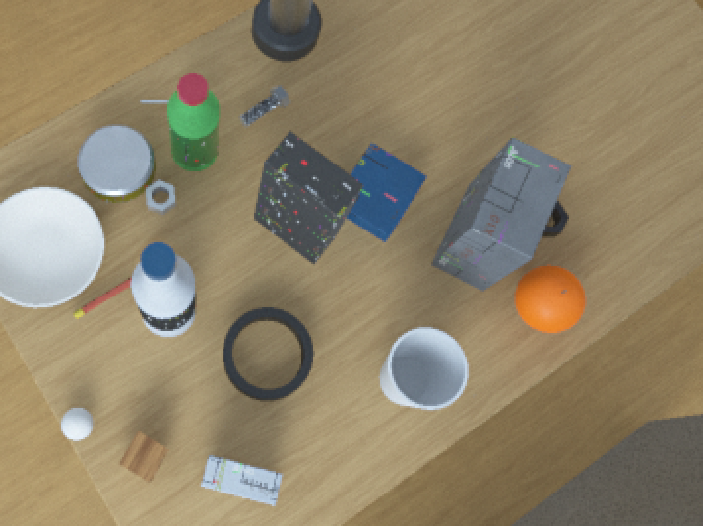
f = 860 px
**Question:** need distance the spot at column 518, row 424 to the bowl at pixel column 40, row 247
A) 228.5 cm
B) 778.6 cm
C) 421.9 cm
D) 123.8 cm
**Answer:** D) 123.8 cm

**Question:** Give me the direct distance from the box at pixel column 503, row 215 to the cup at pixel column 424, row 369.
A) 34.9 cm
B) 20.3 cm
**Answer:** B) 20.3 cm

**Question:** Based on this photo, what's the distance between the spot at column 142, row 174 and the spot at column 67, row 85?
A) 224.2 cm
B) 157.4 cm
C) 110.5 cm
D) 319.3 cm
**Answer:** C) 110.5 cm

